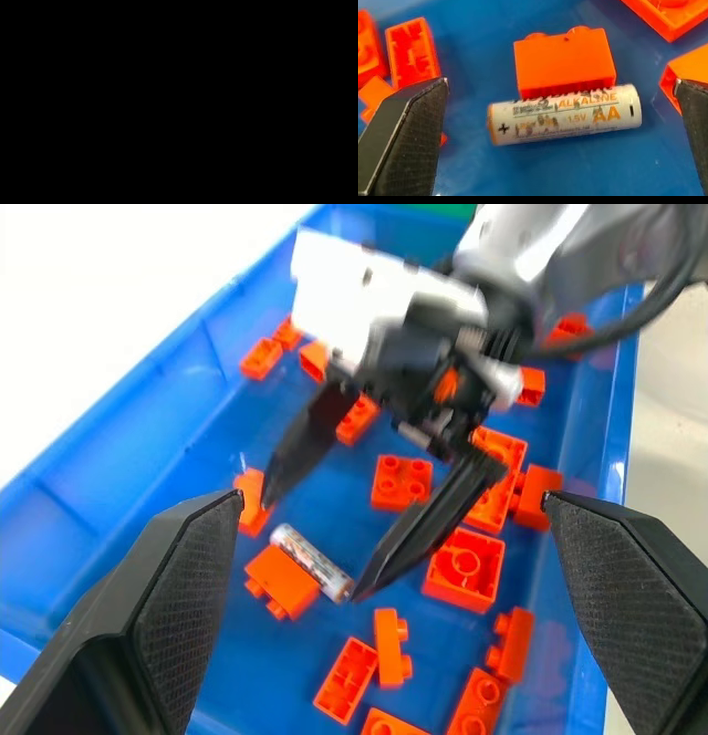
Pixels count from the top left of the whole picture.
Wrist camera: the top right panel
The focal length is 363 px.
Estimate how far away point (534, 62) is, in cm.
13.7
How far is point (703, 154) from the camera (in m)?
0.087
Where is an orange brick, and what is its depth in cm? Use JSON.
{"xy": [565, 60], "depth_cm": 13.5}
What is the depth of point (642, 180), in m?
0.125
